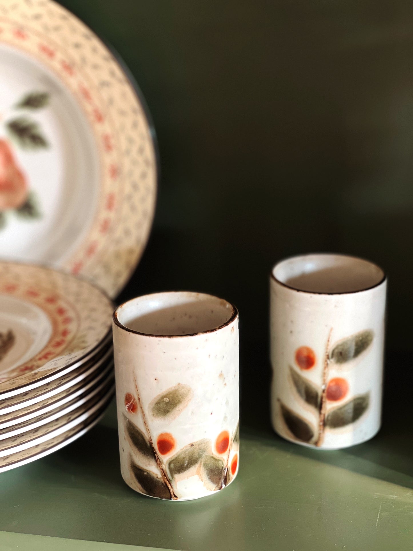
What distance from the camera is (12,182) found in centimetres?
68

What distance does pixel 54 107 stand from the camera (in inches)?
25.4

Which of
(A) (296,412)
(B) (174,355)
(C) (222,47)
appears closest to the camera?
(B) (174,355)

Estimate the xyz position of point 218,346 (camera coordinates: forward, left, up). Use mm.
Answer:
(420, -8, -50)

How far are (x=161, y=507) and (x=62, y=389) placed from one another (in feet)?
0.37

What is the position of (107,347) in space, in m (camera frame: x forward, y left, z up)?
(0.49, 0.08, -0.06)

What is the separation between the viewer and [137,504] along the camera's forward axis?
17.5 inches

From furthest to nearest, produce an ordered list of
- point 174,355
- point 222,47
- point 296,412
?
point 222,47 > point 296,412 > point 174,355

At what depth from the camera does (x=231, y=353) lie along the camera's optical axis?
434 millimetres

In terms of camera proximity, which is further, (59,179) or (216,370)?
(59,179)

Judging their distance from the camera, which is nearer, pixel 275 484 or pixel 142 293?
pixel 275 484

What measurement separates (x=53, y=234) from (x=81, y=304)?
0.50 feet

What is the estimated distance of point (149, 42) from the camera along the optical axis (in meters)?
0.61

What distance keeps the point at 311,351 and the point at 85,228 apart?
1.00 feet

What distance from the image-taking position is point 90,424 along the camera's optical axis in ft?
1.53

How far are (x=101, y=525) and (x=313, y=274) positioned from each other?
28 cm

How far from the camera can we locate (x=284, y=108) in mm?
602

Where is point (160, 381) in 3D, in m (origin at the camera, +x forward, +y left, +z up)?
(0.42, 0.03, -0.07)

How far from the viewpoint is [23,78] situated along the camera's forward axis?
64cm

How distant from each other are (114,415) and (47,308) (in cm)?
12

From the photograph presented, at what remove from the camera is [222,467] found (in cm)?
45

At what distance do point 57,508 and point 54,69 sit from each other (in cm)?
42

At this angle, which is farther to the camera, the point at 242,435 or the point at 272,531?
the point at 242,435
